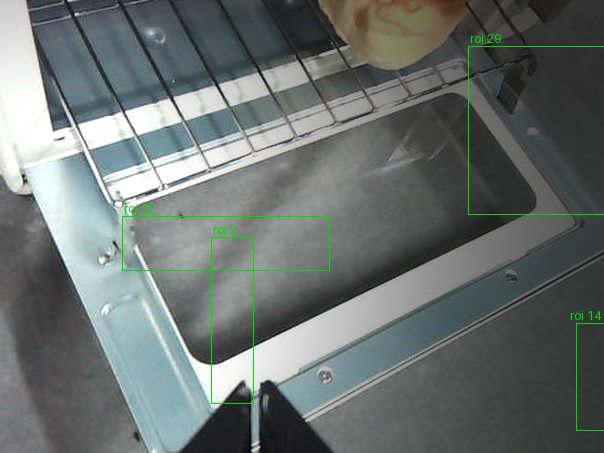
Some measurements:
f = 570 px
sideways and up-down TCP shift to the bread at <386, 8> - Right: 6.0 centimetres; up: 9.0 centimetres
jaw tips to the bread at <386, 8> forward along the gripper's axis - 17.2 centimetres
